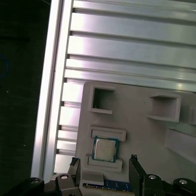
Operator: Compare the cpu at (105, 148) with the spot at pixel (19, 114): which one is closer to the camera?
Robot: cpu at (105, 148)
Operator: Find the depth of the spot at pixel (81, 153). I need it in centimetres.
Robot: 25.9
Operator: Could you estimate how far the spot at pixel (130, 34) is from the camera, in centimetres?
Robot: 27.3
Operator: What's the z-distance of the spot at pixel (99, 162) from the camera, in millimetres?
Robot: 250
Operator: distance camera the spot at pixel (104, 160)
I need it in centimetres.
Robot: 24.8
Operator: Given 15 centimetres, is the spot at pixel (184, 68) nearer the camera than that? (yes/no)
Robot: no
